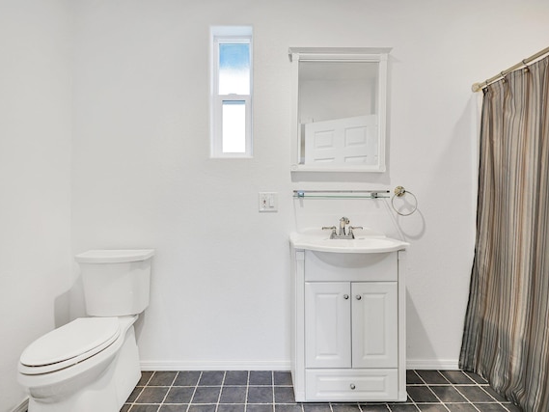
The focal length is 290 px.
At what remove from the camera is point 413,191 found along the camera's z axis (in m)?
1.84

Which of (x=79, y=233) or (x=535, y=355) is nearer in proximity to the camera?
(x=535, y=355)

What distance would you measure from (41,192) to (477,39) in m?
2.67

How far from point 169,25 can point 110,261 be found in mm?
1430

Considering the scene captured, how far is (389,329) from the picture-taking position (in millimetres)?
1479

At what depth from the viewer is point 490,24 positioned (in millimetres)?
1824

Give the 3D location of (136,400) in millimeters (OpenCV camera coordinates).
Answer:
(-715, 1008, 1503)

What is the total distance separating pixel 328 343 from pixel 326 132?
117cm

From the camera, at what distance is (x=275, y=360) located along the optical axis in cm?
180

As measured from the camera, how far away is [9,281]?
1.33m

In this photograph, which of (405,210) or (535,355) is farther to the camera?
(405,210)

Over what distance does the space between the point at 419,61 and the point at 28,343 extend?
2660mm

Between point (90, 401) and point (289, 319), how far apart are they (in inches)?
41.8

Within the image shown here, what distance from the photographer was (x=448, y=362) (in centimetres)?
184

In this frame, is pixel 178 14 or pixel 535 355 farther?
pixel 178 14

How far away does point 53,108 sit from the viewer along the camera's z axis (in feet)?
5.33

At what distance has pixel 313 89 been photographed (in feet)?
5.84

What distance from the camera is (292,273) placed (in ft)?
5.52

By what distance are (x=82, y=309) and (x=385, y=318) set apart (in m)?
1.77

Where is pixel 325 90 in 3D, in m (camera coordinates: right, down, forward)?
(0.31, -0.70, 1.78)

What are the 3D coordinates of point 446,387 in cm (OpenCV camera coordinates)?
(94, 100, 165)
